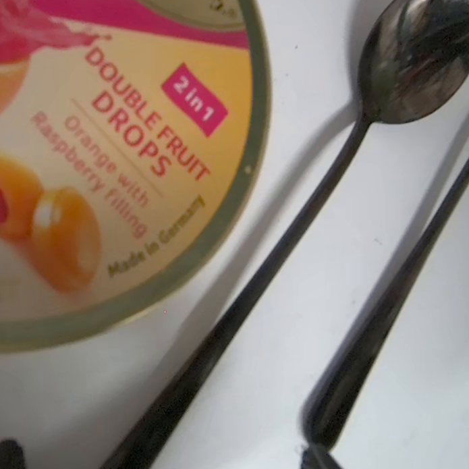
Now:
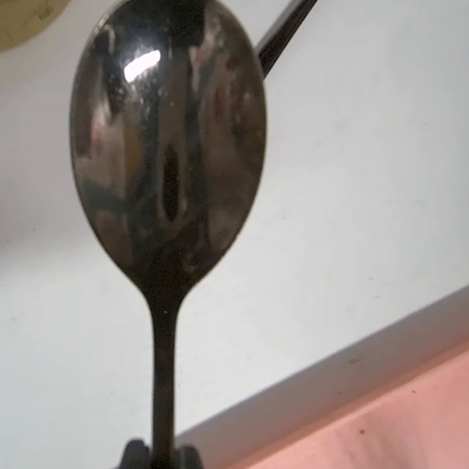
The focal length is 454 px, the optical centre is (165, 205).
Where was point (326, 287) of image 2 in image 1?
out of view
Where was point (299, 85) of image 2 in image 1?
[425, 366]
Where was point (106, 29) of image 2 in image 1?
moved
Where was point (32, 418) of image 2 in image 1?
out of view
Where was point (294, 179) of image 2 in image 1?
out of view
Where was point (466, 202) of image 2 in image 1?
out of view
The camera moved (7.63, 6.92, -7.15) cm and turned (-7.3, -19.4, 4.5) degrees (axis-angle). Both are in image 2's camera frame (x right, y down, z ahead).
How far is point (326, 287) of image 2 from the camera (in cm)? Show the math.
Match in image 1: out of view, so can't triangulate
Estimated depth ≈ 17.8 cm
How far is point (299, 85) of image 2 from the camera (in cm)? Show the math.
Match in image 1: (425, 366)
Lens distortion: small, but non-square pixels can throw off triangulation
Estimated depth ≈ 18.5 cm
